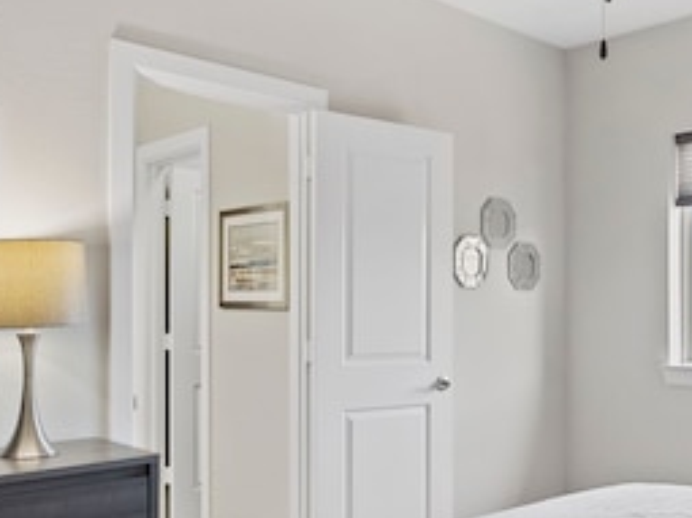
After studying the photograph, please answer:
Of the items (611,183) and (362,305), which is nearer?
(362,305)

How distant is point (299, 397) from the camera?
12.1ft

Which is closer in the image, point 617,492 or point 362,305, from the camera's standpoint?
point 617,492

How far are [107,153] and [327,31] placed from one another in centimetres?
117

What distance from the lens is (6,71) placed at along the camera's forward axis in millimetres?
2999

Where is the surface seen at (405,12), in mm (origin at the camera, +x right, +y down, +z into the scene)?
(291, -1107, 4182)

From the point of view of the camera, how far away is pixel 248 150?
175 inches

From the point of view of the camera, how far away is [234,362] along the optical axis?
174 inches

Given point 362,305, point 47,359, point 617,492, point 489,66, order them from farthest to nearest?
point 489,66 → point 362,305 → point 47,359 → point 617,492

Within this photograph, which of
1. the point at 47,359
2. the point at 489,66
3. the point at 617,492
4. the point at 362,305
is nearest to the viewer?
the point at 617,492

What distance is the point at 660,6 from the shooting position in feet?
13.9

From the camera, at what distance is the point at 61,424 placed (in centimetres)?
300

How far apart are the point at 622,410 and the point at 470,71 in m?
1.90

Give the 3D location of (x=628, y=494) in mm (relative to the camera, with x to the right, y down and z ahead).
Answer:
(832, 693, 2461)

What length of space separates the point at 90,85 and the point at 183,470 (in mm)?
2702

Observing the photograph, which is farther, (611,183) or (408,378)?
(611,183)

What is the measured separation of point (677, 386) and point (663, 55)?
5.49ft

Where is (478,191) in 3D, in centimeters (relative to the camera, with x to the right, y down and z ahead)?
(68, -33, 446)

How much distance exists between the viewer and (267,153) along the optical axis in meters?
4.30

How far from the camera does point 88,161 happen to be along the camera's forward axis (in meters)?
3.15

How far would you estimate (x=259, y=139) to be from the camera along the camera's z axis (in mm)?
4362

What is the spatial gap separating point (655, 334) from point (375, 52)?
195 centimetres

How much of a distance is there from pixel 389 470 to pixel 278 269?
1053mm
